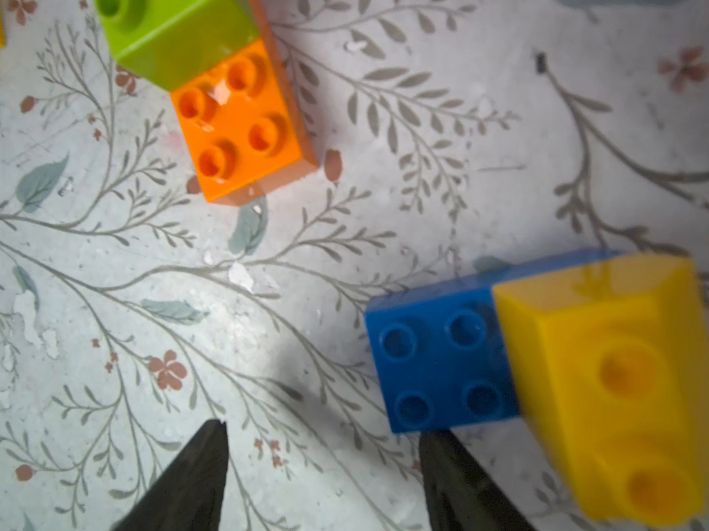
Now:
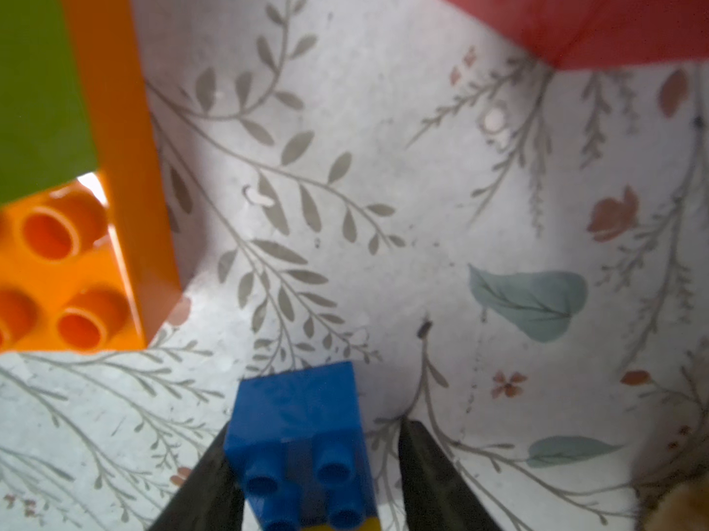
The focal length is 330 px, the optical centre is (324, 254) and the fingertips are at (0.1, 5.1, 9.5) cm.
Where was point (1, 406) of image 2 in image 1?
[239, 325]
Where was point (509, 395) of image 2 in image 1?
[697, 80]
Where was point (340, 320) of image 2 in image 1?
[458, 101]
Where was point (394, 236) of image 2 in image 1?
[464, 6]
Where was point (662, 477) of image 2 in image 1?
out of view
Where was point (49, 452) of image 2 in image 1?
[278, 367]
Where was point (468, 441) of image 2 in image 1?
[694, 165]
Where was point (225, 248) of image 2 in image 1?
[347, 96]
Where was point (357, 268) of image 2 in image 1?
[448, 49]
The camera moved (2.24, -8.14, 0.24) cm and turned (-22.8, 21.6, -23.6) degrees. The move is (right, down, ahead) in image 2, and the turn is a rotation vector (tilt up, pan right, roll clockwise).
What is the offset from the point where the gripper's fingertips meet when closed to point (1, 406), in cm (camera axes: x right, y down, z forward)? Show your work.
Same point in image 1: (239, 325)
Lens distortion: small
With the camera's turn undone = (239, 325) rotated by (22.8, -21.6, 23.6) degrees = (85, 115)
Parallax in y = 115 - 406 = -291 px
Pixels from centre = 115 - 254 = -139 px
Depth = (focal length × move down - pixels from centre × move ahead) / parallax = (330 × (-8.14) - (-139) × 0.24) / (-291) = (-2686.2 - (-33.36)) / (-291) = -2652.84 / (-291) = 9.1 cm
Right of the camera ≈ -9.0 cm
Down from the camera ≈ 4.0 cm
From the fingertips = (right, down, depth) - fingertips = (-9.0, 4.0, 9.1) - (0.1, 5.1, 9.5) = (-9.1, -1.1, -0.4) cm
Would closing now pinch that exact spot? no
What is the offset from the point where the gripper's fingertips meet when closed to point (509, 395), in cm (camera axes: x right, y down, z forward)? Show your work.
Same point in image 1: (697, 80)
Lens distortion: small
With the camera's turn undone = (697, 80) rotated by (22.8, -21.6, 23.6) degrees = (583, 104)
Parallax in y = 104 - 395 = -291 px
Pixels from centre = 104 - 254 = -150 px
Depth = (focal length × move down - pixels from centre × move ahead) / parallax = (330 × (-8.14) - (-150) × 0.24) / (-291) = (-2686.2 - (-36)) / (-291) = -2650.2 / (-291) = 9.1 cm
Right of the camera ≈ 5.1 cm
Down from the camera ≈ 3.6 cm
From the fingertips = (right, down, depth) - fingertips = (5.1, 3.6, 9.1) - (0.1, 5.1, 9.5) = (5.0, -1.5, -0.4) cm
Would closing now pinch that exact spot? no
